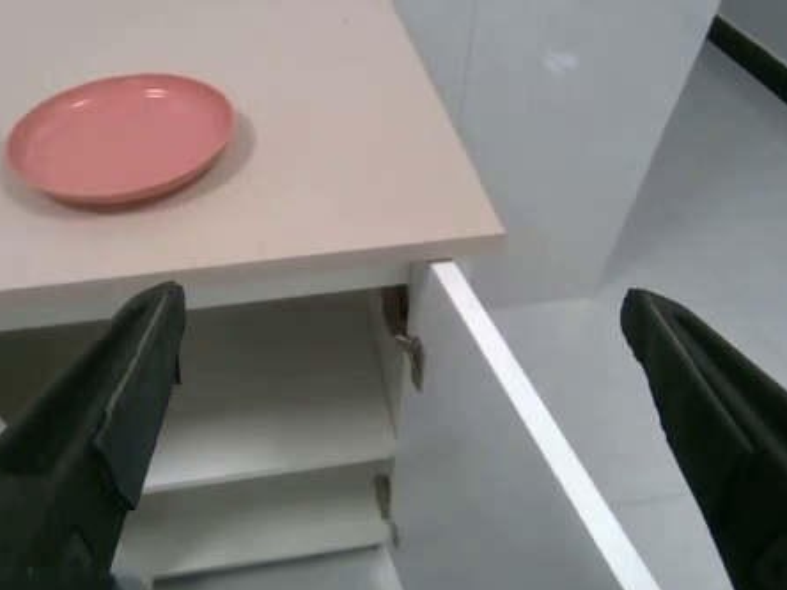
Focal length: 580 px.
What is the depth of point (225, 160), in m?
0.441
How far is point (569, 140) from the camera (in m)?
1.102
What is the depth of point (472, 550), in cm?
48.3
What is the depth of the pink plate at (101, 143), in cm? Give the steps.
Physical size ~ 16.7 cm
Opposite edges: (8, 164), (233, 114)
Apparent size = sqrt((233 - 8)**2 + (164 - 114)**2) = 230 px
Distance from the camera = focal length * physical size / apparent size = 580 * 16.7 / 230 = 42.1 cm
